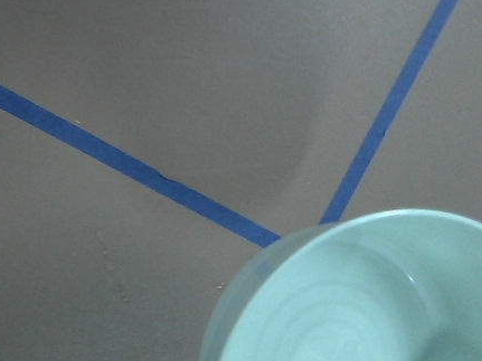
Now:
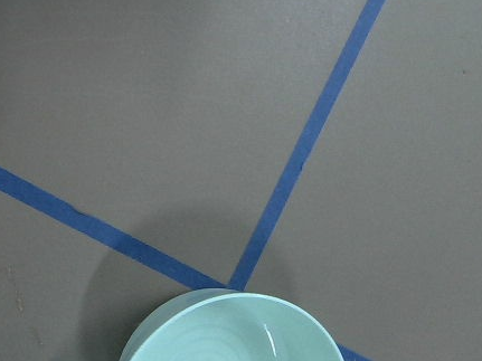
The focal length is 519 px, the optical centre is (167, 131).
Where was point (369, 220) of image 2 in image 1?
[451, 189]
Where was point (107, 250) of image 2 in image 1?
[192, 215]
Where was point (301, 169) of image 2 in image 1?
[384, 137]
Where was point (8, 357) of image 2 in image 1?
[99, 311]
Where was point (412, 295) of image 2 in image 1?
out of view
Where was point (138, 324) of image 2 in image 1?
[220, 285]
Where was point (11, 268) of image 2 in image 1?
[102, 230]
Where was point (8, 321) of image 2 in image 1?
[99, 279]
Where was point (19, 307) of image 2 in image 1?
[109, 267]
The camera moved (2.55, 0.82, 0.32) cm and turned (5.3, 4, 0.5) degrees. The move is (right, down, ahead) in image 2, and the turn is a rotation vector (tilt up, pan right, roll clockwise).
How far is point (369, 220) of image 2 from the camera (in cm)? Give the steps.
In image 1: (451, 189)
Lens distortion: small
Corrected for the turn = (451, 189) rotated by (-5.3, -4, -0.5) degrees = (410, 233)
Shift in x = 410 - 369 = 41 px
Pixels from centre = 410 - 167 = 243 px
Depth = (focal length * move right - pixels from centre * move ahead) / shift = (519 * 2.55 - 243 * 0.32) / 41 = (1323.45 - 77.76) / 41 = 1245.69 / 41 = 30.4 cm
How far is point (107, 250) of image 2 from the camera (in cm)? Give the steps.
In image 1: (192, 215)
Lens distortion: small
Corrected for the turn = (192, 215) rotated by (-5.3, -4, -0.5) degrees = (157, 265)
Shift in x = 157 - 107 = 50 px
Pixels from centre = 157 - 167 = -10 px
Depth = (focal length * move right - pixels from centre * move ahead) / shift = (519 * 2.55 - (-10) * 0.32) / 50 = (1323.45 - (-3.2)) / 50 = 1326.65 / 50 = 26.5 cm
